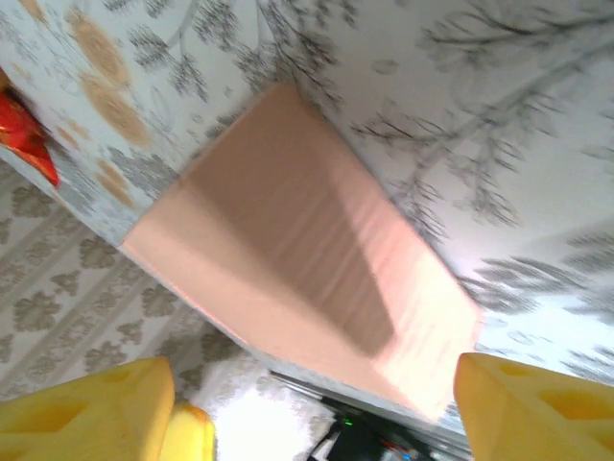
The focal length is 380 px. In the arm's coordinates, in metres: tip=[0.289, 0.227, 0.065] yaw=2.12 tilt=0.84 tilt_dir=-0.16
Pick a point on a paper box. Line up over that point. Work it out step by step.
Paper box: at (307, 259)
Going straight down, the gripper lands at: (357, 309)
Gap right in the image ≈ -0.016 m
Gap up in the image ≈ 0.012 m
Image right, in the arm's axes = (cos(yaw), sin(yaw)) = (cos(2.12), sin(2.12)) = (-0.522, 0.853)
Image up, in the arm's axes = (-sin(yaw), cos(yaw)) = (-0.853, -0.522)
Move = gap right × image right + gap up × image up = -0.016 × (-0.522, 0.853) + 0.012 × (-0.853, -0.522) = (-0.002, -0.020) m
New position = tip + move = (0.289, 0.227) + (-0.002, -0.020) = (0.287, 0.207) m
Distance to move = √((-0.002)² + (-0.020)²) = 0.02010 m
Lined up to begin with (within 0.02 m)? 0.02010 ≥ 0.02, so no
